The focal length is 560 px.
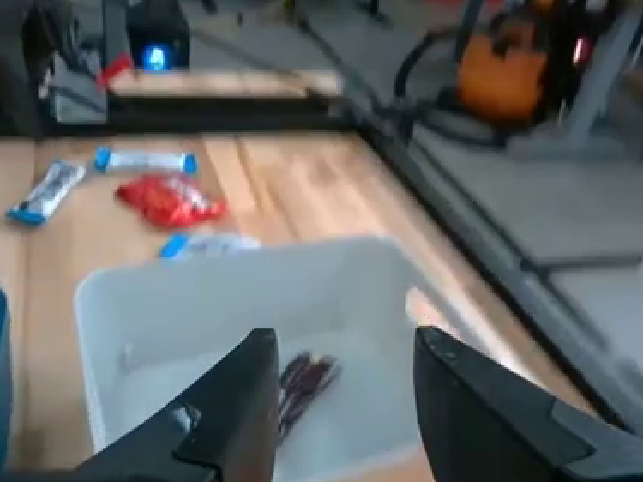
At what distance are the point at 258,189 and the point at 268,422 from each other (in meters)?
0.462

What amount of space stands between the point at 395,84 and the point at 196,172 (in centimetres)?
277.5

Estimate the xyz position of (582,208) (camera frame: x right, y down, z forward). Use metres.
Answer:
(1.139, -0.141, 2.472)

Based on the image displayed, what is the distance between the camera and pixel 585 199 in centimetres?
253.7

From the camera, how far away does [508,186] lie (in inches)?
99.56

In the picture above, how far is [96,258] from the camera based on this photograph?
0.416 m

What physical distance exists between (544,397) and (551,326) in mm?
368

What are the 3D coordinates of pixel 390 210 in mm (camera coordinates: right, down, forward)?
(66, -29, 541)

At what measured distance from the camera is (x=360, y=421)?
331 mm

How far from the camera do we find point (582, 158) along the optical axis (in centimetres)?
291.8

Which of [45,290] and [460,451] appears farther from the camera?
[45,290]

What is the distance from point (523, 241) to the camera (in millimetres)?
2171

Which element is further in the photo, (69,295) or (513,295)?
(513,295)

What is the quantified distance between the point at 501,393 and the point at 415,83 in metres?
3.409

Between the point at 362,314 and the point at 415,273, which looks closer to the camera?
the point at 415,273

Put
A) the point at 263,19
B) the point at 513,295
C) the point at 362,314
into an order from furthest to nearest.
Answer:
the point at 263,19 → the point at 513,295 → the point at 362,314

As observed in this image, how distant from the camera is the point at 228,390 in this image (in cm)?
7.5

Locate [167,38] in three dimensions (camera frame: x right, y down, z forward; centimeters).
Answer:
(-52.7, -68.8, 190.6)

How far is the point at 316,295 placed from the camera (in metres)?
0.365

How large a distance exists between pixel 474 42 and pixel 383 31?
125.7 centimetres

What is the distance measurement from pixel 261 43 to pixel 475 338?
132.81 inches

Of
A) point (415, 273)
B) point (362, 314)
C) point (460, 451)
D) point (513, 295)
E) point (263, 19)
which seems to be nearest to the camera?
point (460, 451)

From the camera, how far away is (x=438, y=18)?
447.1cm
